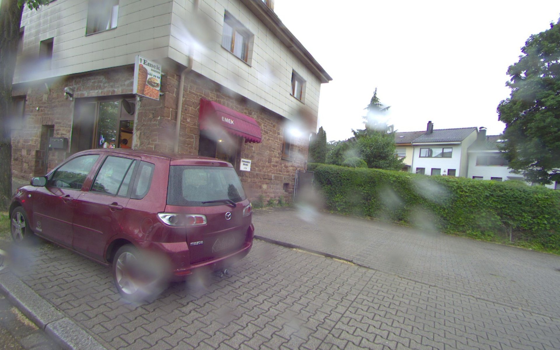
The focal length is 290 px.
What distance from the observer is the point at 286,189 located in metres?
13.8

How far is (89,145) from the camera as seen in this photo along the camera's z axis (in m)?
9.44

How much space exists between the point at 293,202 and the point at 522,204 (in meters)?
8.79

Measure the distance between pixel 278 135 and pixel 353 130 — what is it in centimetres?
1726

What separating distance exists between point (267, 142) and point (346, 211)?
4542mm

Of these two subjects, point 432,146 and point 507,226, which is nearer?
point 507,226

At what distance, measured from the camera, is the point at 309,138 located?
15.6 m

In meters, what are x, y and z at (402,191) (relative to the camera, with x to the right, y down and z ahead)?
(4.92, 0.34, 11.64)

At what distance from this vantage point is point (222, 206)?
3282mm

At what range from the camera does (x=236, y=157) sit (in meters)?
10.5

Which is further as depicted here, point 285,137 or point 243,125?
point 285,137

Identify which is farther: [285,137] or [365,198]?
[285,137]

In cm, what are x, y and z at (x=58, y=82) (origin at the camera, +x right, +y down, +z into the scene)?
(-786, -341, 1016)

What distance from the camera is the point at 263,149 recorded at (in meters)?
11.7

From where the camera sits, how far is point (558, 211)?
942 centimetres

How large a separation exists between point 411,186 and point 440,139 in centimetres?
3146

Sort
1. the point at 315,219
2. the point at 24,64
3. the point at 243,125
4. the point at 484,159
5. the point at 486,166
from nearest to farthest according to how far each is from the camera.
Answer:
the point at 243,125 → the point at 315,219 → the point at 24,64 → the point at 486,166 → the point at 484,159

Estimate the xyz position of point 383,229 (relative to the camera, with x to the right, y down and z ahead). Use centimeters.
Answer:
(345, 151, 972)

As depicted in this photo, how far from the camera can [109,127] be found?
9.44 m

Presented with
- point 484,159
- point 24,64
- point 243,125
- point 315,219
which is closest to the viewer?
point 243,125

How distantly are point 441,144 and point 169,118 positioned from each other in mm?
39103

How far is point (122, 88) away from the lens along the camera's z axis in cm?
832

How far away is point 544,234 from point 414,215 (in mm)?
3934
